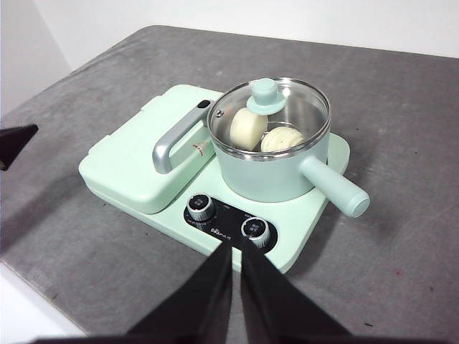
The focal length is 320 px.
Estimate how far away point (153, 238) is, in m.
0.48
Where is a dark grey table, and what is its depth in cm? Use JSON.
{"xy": [401, 272], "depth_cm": 38.8}
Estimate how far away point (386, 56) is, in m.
0.72
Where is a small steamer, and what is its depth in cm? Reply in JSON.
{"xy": [272, 153], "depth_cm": 36.4}
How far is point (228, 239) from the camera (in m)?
0.39
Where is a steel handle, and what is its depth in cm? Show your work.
Location: (176, 137)
Edge pixels: (155, 169), (202, 99)
Apparent size = sqrt((202 - 155)**2 + (169 - 99)**2) = 84 px
Real size ~ 12.7 cm
Depth = focal length * real size / apparent size = 320 * 12.7 / 84 = 48.4 cm
